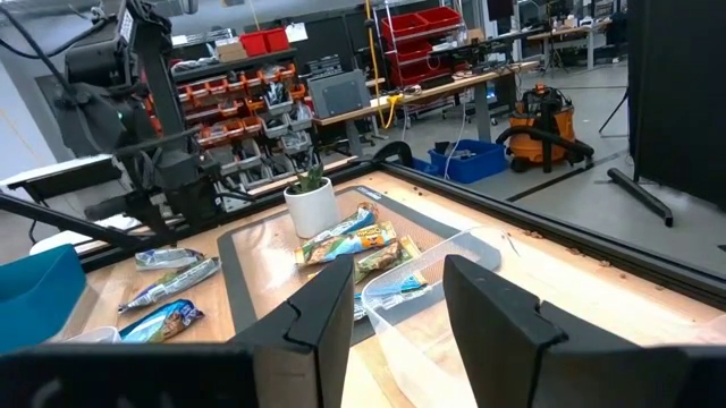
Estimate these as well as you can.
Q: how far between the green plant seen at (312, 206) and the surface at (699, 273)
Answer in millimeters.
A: The estimated distance from the surface at (699, 273) to the green plant seen at (312, 206) is 433 mm.
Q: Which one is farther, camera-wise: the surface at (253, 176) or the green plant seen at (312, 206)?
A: For the surface at (253, 176) versus the green plant seen at (312, 206), the deeper object is the surface at (253, 176).
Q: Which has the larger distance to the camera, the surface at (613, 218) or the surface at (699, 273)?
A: For the surface at (613, 218) versus the surface at (699, 273), the deeper object is the surface at (613, 218).
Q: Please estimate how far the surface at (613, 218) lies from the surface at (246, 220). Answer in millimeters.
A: distance from the surface at (613, 218) to the surface at (246, 220) is roughly 1976 mm
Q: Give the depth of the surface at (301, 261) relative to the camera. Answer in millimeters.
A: Seen from the camera, the surface at (301, 261) lies at a depth of 477 mm.
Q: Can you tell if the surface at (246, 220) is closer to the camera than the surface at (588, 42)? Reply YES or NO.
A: YES
